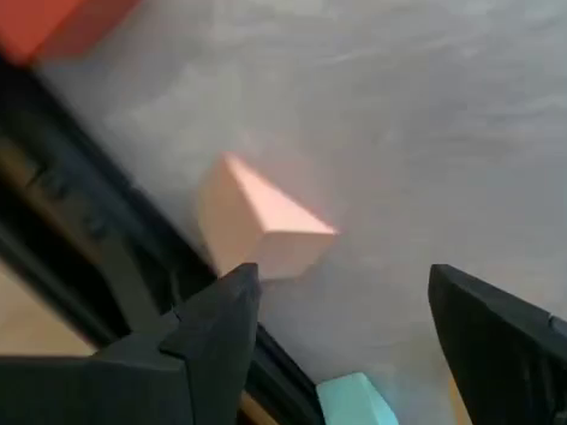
Comparing how far the point at <397, 277> and the point at <264, 319> are from the camera, the farther is the point at <264, 319>.
Relative to the camera, the point at <125, 16> sits at a depth of 14 cm.
In this image, the depth of the point at <270, 351> is roughly 19 cm.
The camera sees the point at <141, 109> at a depth of 15 cm.
